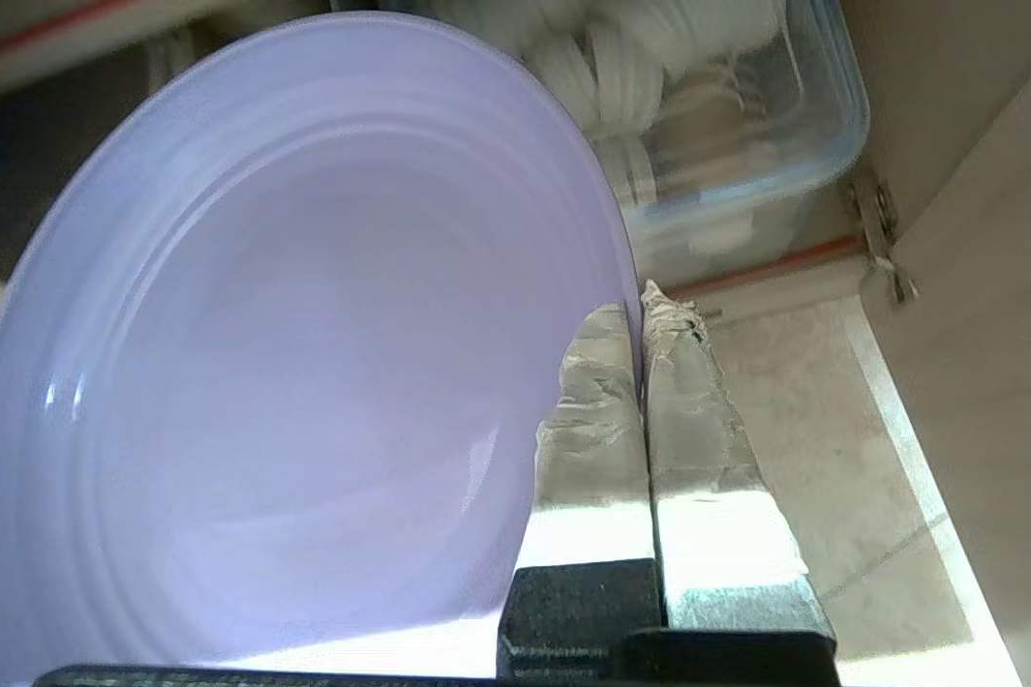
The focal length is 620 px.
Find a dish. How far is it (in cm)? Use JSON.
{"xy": [283, 358], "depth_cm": 18.1}
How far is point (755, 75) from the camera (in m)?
0.436
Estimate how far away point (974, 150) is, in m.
0.310
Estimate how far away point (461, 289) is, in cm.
16.7
